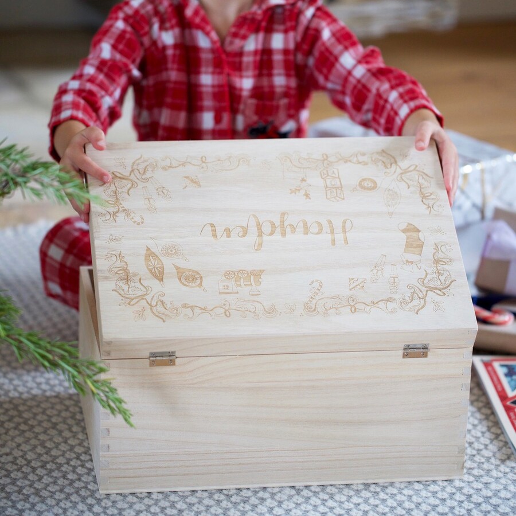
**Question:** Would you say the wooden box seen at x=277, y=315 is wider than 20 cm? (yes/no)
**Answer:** Yes.

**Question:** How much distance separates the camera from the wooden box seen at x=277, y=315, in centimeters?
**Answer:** ~111.8 cm.

